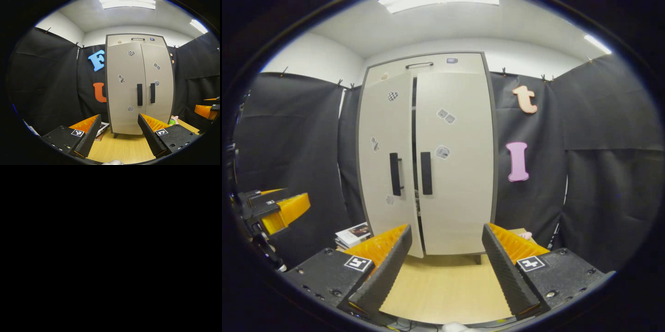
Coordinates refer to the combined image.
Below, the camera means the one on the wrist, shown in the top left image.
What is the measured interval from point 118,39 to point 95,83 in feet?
2.416

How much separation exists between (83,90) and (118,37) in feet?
2.963

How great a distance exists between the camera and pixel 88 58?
108.9 cm

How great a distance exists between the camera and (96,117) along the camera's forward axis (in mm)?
137

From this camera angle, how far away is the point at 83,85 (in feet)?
3.443

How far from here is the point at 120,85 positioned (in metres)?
0.436

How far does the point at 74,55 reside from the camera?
961mm

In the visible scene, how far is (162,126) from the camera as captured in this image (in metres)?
0.071

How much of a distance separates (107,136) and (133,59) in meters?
0.832

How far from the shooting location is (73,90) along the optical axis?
3.103ft

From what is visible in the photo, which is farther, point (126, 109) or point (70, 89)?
point (70, 89)

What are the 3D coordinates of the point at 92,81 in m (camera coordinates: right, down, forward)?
(-0.264, -0.025, 1.064)

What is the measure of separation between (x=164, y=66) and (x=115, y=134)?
0.791 meters

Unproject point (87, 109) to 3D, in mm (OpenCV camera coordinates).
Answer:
(-362, 464, 1029)

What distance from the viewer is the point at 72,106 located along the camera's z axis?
87.7 cm

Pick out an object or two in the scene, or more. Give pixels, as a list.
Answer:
- counter [124,146]
- shoe cabinet [138,84]

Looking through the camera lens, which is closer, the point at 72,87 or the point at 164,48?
the point at 164,48

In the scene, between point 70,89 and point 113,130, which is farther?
point 70,89
